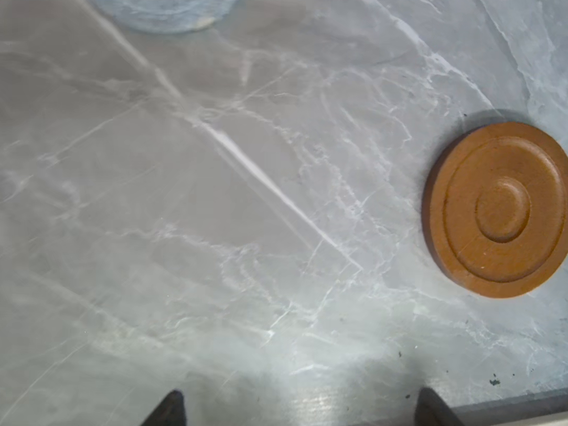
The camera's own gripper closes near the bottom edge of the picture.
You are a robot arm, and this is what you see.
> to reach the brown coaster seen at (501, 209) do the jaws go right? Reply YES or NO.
YES
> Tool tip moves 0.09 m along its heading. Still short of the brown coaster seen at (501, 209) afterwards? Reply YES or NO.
YES
